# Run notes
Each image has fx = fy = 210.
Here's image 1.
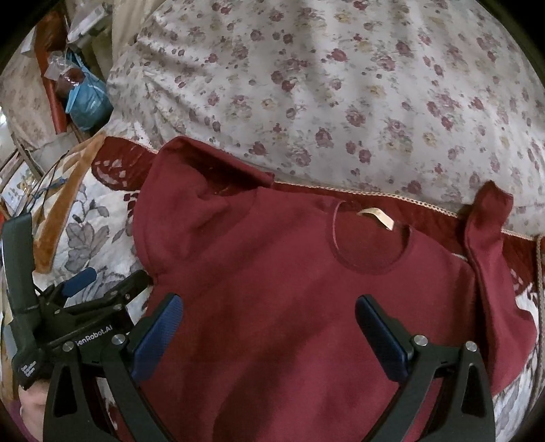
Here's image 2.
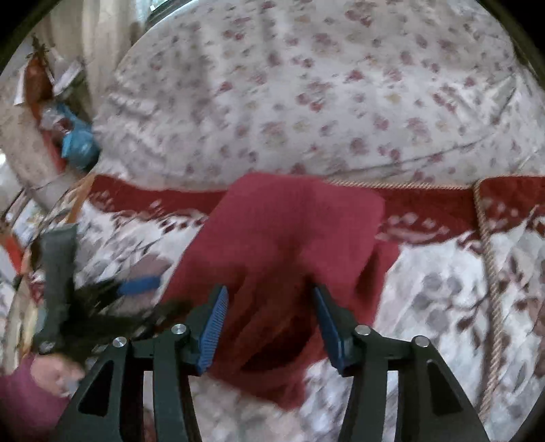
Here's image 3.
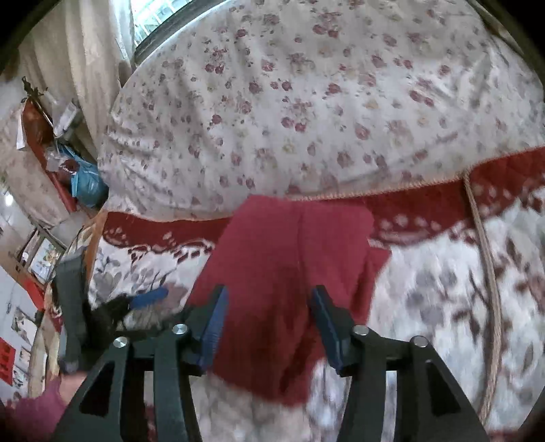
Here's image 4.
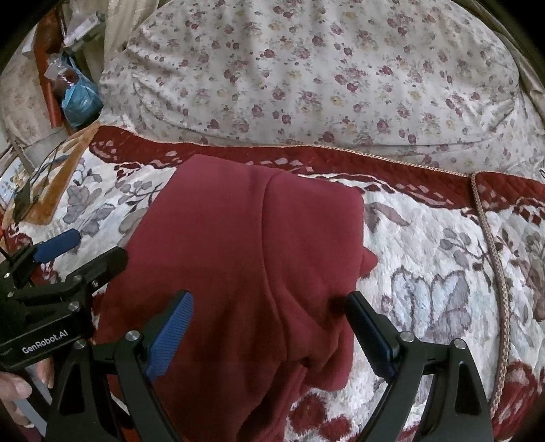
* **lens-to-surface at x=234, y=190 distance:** 17.9 centimetres
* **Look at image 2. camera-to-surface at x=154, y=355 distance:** 6.2 centimetres
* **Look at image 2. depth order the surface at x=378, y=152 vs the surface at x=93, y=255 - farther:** the surface at x=93, y=255
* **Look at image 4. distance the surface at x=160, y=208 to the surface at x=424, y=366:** 21.1 centimetres
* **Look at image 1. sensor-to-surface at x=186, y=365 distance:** 14.5 centimetres
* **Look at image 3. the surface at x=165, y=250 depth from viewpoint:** 47.0 centimetres
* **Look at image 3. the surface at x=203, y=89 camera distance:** 38.4 centimetres
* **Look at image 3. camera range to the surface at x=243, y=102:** 37.5 centimetres
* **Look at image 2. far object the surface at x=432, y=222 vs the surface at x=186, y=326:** the surface at x=432, y=222
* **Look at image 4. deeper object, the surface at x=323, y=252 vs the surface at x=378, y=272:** the surface at x=378, y=272
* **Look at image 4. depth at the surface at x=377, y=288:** 17.5 centimetres
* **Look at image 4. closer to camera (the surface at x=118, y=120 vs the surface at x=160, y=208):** the surface at x=160, y=208
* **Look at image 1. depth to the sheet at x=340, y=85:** 24.1 centimetres
